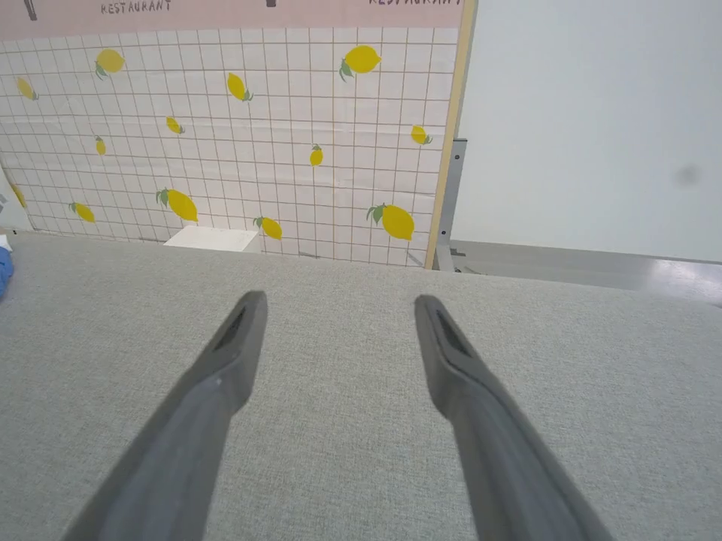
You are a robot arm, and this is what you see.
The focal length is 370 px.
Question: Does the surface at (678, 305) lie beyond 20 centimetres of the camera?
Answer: Yes.

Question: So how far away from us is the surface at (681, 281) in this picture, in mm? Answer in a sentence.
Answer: Looking through the camera, the surface at (681, 281) is about 1123 millimetres away.

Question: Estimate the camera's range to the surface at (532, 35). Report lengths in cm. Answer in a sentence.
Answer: The surface at (532, 35) lies at roughly 85.2 centimetres from the camera.

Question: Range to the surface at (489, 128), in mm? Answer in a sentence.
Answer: The surface at (489, 128) sits 963 millimetres from the camera.

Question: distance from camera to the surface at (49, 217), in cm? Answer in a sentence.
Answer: From the lens, the surface at (49, 217) is about 105.6 centimetres away.

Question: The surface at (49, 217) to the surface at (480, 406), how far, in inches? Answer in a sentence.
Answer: The surface at (480, 406) lies at a distance from the surface at (49, 217) of about 55.6 inches.

